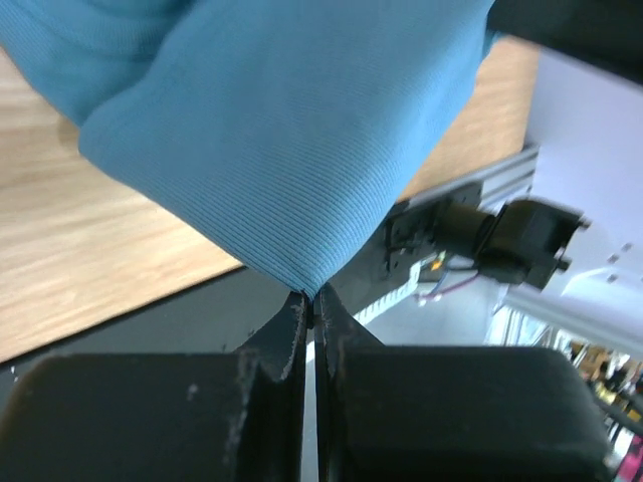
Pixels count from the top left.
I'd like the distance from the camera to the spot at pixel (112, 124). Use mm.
176 millimetres
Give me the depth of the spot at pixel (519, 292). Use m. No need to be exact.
0.74 metres
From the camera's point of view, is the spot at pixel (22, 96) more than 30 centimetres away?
no
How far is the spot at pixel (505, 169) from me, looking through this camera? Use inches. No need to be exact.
23 inches
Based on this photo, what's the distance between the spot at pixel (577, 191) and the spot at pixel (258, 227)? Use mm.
680 millimetres
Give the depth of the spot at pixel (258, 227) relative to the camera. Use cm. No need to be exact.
13 centimetres
